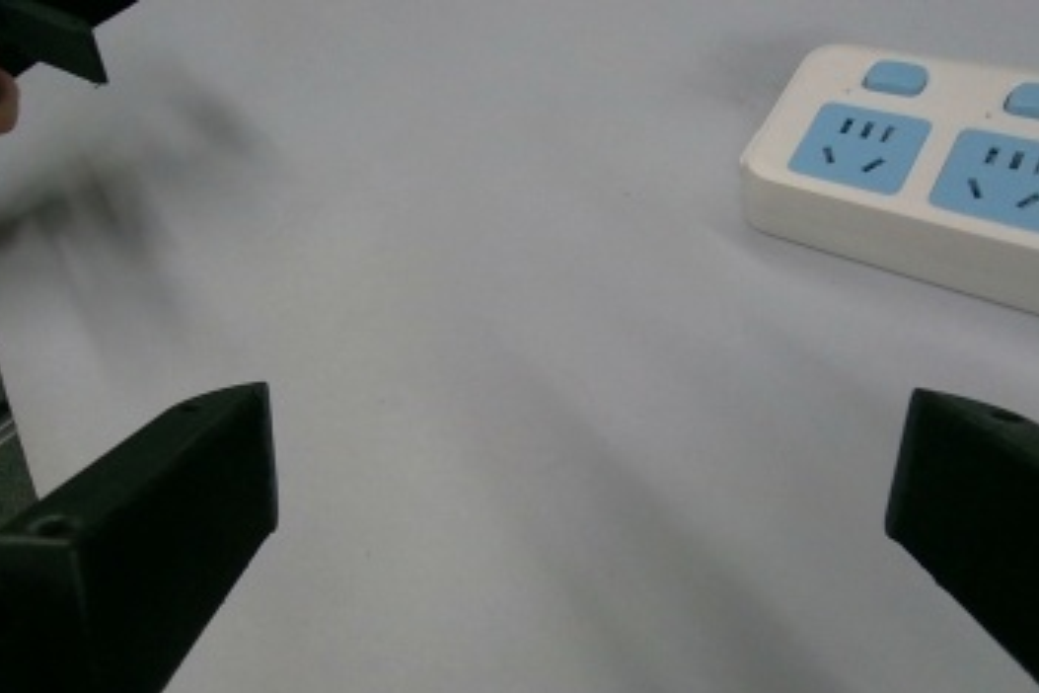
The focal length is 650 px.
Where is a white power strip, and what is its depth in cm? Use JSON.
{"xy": [945, 170], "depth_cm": 19.2}
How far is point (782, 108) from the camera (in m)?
0.222
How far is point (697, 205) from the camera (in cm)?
24.5
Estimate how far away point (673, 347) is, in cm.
21.9
